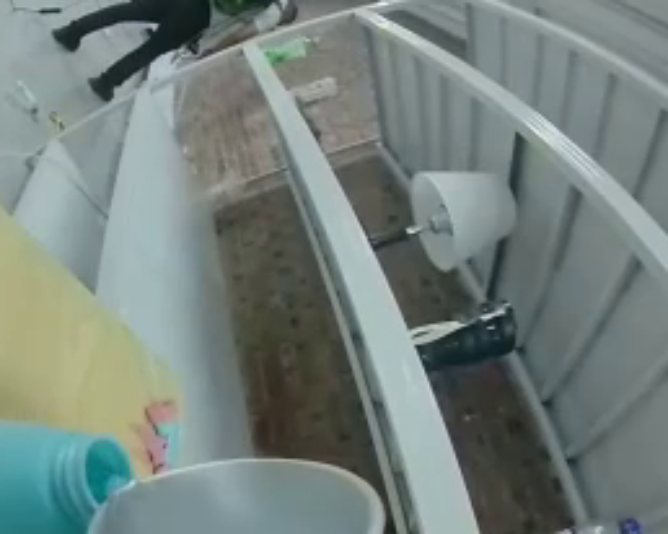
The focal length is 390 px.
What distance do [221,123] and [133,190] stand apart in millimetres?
1829

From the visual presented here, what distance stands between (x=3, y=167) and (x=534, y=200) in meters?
1.671

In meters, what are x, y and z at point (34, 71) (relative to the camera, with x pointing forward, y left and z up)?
(1.726, 1.469, 1.156)

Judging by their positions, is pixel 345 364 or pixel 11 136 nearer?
pixel 345 364

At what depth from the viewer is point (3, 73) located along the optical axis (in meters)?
1.426

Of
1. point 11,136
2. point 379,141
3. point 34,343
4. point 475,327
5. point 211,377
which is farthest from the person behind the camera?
point 379,141

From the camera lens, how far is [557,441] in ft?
2.847

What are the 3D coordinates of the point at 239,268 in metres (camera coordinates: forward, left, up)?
(1.582, 0.377, 0.004)

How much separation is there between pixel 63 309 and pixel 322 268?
114.5 cm

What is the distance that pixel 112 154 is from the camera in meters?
2.351

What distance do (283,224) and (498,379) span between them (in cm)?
105.1

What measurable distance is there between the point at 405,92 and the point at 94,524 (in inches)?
57.90

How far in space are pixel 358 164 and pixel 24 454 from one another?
76.09 inches

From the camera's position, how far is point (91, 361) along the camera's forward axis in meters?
0.303

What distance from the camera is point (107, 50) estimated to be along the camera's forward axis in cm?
302.9

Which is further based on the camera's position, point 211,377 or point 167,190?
point 167,190

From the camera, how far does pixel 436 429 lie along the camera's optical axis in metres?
0.373

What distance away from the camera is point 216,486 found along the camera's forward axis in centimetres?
9.2

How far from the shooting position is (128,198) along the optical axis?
86.5cm

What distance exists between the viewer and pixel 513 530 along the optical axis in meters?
0.797

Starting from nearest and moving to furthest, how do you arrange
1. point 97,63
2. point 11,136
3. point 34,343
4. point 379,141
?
point 34,343 → point 11,136 → point 379,141 → point 97,63

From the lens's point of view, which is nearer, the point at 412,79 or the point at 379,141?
the point at 412,79

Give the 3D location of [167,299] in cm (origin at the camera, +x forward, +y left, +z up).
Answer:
(85.1, 37.9, -6.1)
